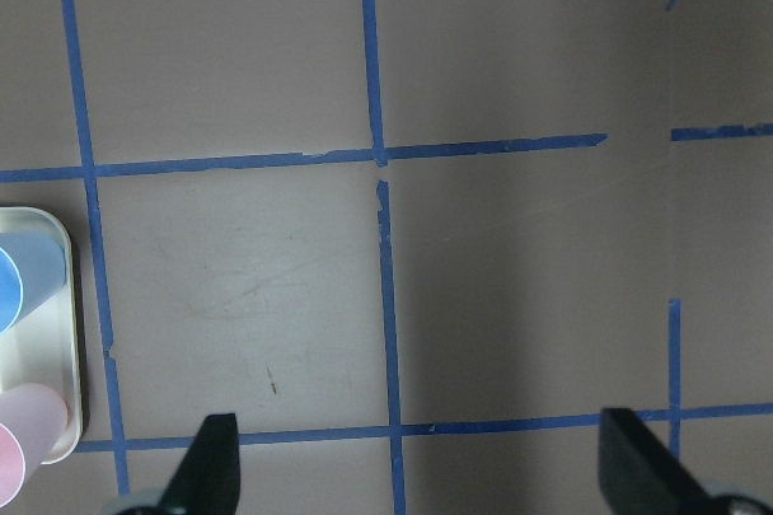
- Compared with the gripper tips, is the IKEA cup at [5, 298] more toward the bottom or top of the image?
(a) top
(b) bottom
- (a) top
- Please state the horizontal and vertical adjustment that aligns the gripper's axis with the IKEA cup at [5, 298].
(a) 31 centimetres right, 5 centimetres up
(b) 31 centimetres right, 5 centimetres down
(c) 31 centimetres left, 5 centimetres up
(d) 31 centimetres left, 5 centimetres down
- (d) 31 centimetres left, 5 centimetres down
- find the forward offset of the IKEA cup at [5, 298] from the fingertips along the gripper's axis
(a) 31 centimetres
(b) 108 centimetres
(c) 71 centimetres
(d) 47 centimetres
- (a) 31 centimetres
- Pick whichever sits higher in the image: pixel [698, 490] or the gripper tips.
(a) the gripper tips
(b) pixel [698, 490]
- (a) the gripper tips
